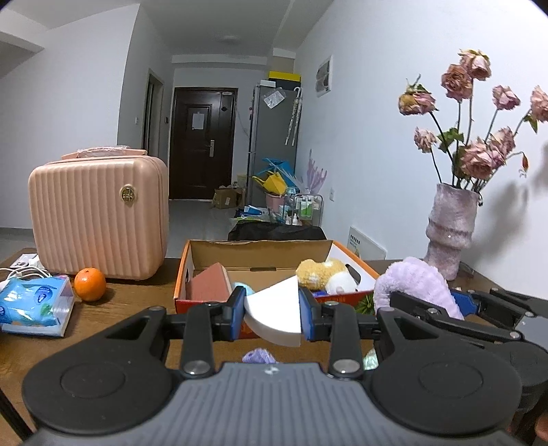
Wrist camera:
In camera coordinates, the yellow-and-white plush toy at (325,276) has a depth of 459 millimetres.
In camera coordinates, the open orange cardboard box at (209,248) has a depth of 514 millimetres.
In camera coordinates, the pink ribbed case at (97,214) has a depth of 377 millimetres.
